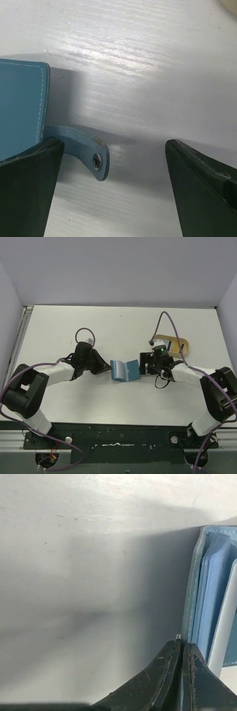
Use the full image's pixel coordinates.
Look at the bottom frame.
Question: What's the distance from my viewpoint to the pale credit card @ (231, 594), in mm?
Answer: 148 millimeters.

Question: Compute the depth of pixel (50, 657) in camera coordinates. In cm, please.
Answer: 16.4 centimeters.

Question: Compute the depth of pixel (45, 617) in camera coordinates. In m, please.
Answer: 0.156 meters.

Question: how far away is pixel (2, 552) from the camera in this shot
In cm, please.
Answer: 13.7 centimeters.

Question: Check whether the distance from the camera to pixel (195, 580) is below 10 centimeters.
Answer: No.

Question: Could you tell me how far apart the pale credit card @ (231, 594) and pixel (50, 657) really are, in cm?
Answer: 9.1 centimeters.

